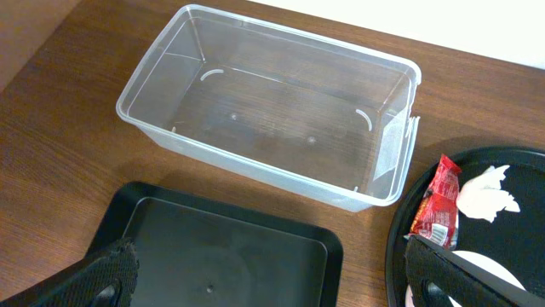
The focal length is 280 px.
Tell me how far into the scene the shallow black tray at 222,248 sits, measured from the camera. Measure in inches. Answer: 13.1 in.
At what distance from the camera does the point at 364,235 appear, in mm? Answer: 343 mm.
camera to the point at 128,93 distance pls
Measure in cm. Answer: 31.0 cm.
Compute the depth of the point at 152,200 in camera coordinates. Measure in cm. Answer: 35.5 cm.
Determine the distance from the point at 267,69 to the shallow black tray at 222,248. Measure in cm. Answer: 26.7 cm.
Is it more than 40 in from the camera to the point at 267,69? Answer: No.
